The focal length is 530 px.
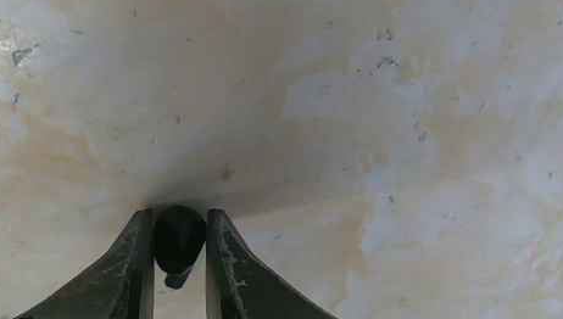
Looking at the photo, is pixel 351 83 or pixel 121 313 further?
pixel 351 83

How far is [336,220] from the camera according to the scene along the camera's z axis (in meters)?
0.165

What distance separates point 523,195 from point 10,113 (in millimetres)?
154

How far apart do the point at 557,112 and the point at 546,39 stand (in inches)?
1.01

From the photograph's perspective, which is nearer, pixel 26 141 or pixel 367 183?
pixel 26 141

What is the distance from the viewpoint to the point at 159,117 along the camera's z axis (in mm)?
130

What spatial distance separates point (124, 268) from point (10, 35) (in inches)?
2.30

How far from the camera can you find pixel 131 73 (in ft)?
0.397

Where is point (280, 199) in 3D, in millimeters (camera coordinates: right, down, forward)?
(-1, 11, 155)

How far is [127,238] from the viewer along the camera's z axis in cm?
11.4

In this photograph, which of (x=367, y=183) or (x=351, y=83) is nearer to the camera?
(x=351, y=83)

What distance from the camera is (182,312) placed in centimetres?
17.2

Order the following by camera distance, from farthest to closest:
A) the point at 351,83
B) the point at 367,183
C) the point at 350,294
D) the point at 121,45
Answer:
1. the point at 350,294
2. the point at 367,183
3. the point at 351,83
4. the point at 121,45

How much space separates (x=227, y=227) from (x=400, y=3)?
67mm

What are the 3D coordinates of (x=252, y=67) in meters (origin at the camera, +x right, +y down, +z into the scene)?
(-0.007, -0.022, 0.129)

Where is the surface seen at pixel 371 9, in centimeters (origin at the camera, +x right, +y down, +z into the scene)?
(2.1, -3.6, 12.8)

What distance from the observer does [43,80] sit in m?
0.116

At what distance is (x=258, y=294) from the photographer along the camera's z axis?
8.8 centimetres

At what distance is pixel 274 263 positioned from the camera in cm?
17.0

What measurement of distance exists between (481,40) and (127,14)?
0.292 feet

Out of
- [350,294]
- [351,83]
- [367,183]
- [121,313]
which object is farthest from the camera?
[350,294]

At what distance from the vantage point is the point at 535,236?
0.632ft

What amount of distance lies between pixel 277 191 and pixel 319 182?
13mm
